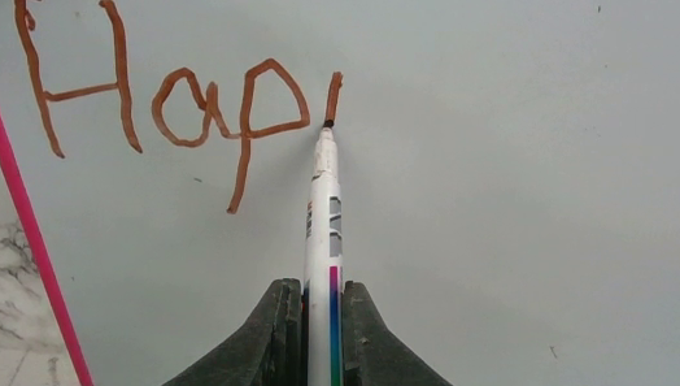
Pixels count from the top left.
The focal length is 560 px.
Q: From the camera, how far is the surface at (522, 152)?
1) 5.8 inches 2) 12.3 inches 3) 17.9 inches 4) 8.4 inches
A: 4
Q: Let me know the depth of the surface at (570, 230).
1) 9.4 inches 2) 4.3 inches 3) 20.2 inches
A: 1
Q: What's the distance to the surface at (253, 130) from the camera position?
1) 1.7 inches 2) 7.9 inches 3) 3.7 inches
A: 2
